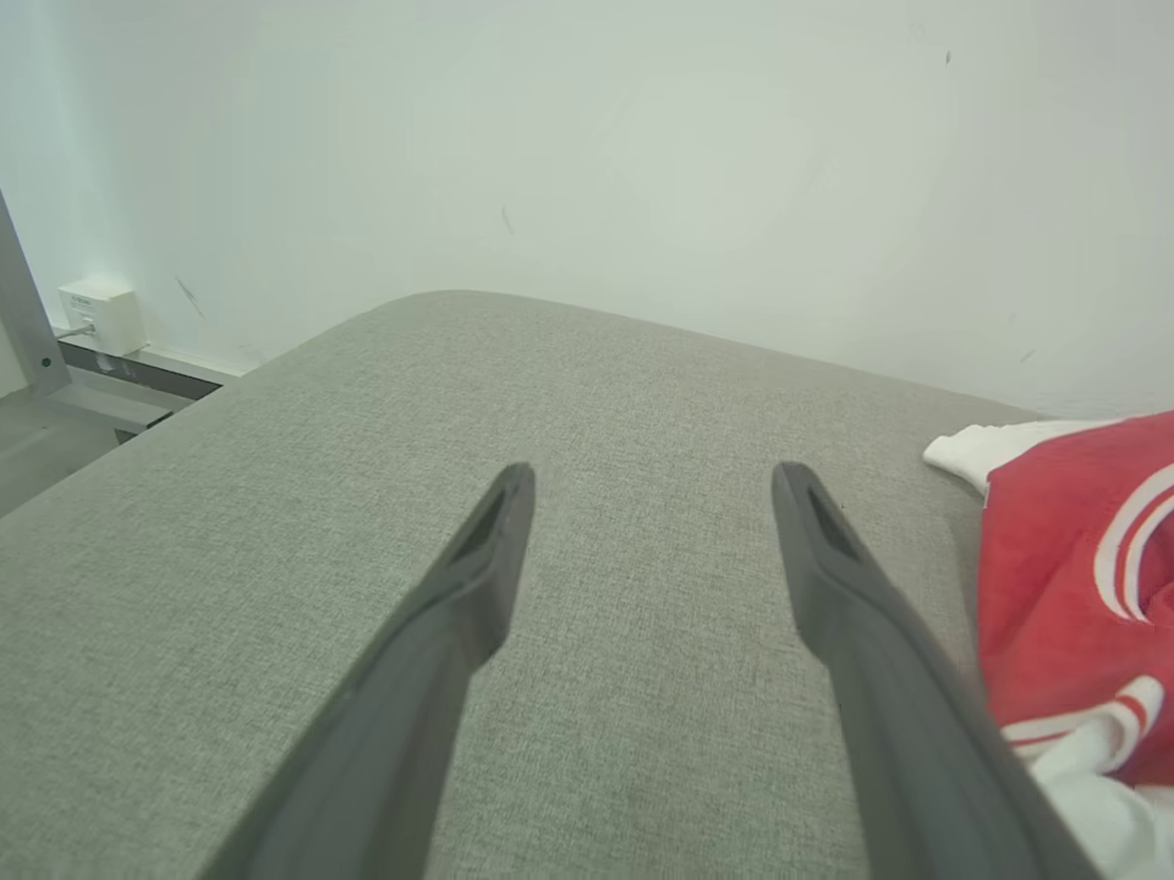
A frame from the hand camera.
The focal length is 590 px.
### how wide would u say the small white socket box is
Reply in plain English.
The width of the small white socket box is 9.7cm.

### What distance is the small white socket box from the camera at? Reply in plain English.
The camera depth at the small white socket box is 77.6cm.

